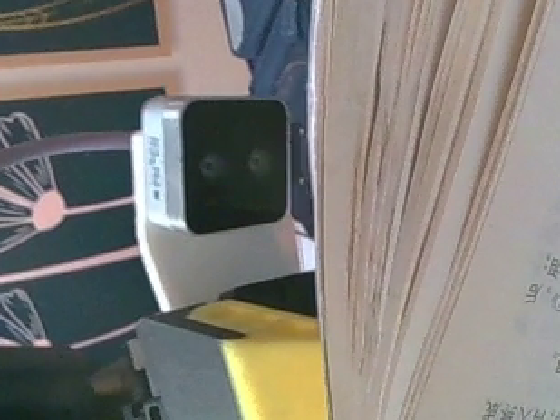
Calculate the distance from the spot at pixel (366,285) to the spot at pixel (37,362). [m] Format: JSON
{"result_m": 0.200}

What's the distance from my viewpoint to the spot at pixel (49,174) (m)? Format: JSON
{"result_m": 0.752}

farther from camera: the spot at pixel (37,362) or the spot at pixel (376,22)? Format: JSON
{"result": "spot at pixel (37,362)"}

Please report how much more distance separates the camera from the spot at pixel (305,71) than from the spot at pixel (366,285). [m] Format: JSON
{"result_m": 0.336}

